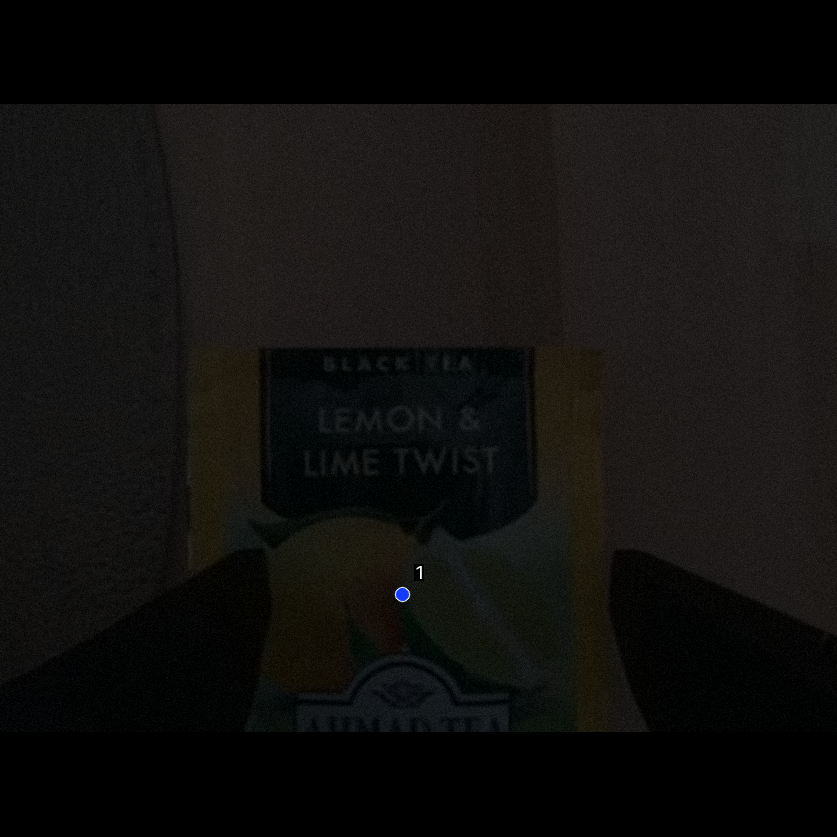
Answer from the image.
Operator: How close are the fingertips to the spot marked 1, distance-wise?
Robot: 0.9 centimetres.
